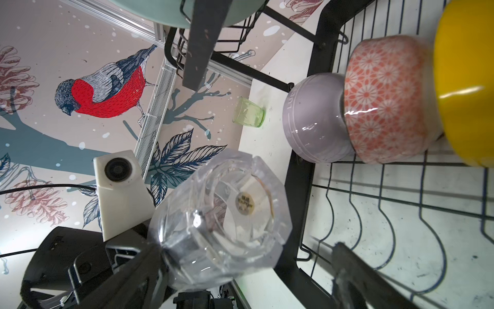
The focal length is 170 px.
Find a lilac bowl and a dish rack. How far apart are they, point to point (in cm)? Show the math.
Lilac bowl: at (314, 128), depth: about 19.7 cm
Dish rack: at (409, 213), depth: about 18.2 cm
Offset across the image: about 12.7 cm
Depth offset = 19.7 - 18.2 = 1.5 cm
Straight-line distance = sqrt(offset across the image^2 + depth offset^2) = sqrt(12.7^2 + 1.5^2) = 12.8 cm
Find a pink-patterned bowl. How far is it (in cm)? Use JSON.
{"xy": [391, 115], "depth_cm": 13.0}
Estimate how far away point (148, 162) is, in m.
0.61
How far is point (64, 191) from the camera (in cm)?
57.5
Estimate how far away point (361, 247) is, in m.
0.21
